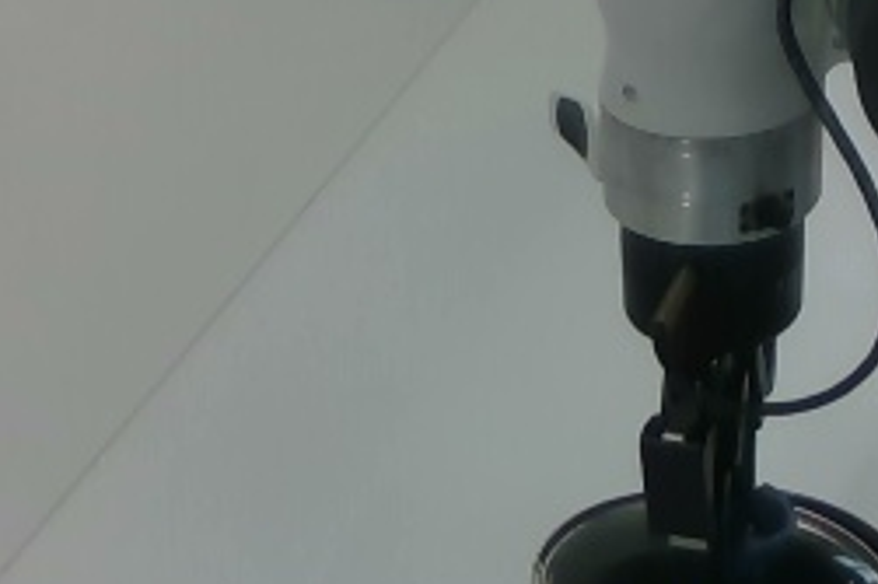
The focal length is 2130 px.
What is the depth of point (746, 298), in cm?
84.0
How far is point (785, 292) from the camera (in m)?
0.85
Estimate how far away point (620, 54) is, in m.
0.80
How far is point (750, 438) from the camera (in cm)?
95.7
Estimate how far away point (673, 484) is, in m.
0.86
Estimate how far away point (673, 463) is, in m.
0.85
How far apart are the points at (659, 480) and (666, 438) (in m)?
0.02
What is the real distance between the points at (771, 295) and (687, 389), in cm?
5.3
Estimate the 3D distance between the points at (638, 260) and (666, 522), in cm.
11.3
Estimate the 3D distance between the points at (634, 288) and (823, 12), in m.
0.13
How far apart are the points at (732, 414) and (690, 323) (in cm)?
5.5
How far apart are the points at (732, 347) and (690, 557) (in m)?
0.10
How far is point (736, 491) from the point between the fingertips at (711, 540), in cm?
3.2
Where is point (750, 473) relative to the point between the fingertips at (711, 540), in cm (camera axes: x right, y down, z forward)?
1.9, -3.0, 1.0
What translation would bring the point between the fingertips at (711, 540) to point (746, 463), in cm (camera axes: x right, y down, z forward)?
1.7, -3.5, 0.8
